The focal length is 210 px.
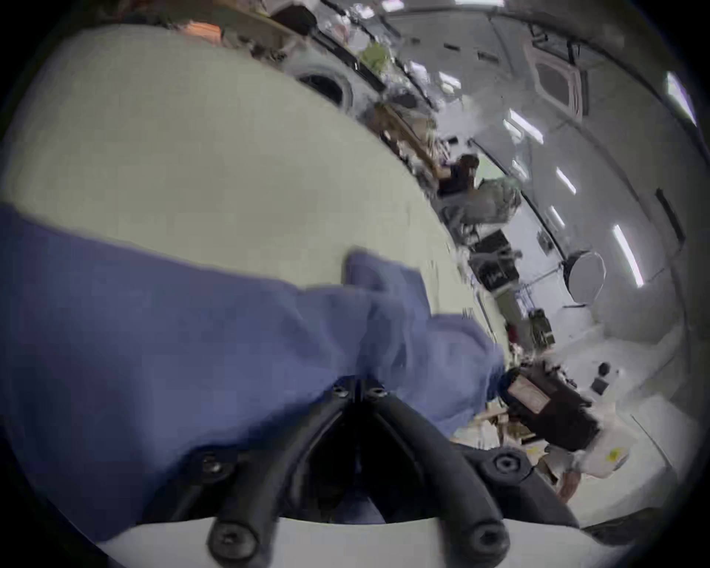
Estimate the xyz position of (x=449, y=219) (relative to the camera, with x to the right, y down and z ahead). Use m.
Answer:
(0.696, -0.487, 1.421)

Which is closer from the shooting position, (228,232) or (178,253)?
(178,253)

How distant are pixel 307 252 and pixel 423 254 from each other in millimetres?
282

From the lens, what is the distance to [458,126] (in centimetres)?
464.0

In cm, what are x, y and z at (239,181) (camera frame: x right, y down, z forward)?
(-9.3, -8.2, 13.9)

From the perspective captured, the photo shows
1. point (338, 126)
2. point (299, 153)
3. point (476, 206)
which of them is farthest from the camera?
point (476, 206)

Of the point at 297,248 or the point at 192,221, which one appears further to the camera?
the point at 297,248

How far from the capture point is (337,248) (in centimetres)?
19.3

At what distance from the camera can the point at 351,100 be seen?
92.6 cm

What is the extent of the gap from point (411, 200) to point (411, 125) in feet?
3.543

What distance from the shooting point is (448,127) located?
4.716m

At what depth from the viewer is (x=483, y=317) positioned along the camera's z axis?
23.96 inches

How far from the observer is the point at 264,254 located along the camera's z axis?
13.0cm

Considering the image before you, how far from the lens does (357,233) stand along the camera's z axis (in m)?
0.234

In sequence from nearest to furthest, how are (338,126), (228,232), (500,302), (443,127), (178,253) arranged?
(178,253)
(228,232)
(338,126)
(500,302)
(443,127)

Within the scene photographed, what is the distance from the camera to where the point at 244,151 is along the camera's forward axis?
159 mm

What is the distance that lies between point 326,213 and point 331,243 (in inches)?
1.63

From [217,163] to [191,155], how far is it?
0.97 inches

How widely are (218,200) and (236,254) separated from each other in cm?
4.5

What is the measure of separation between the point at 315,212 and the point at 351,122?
816 millimetres

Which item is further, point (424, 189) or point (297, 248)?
point (424, 189)

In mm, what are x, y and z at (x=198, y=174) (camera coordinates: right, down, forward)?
(-114, -80, 111)

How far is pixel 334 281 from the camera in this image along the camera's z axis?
0.553ft
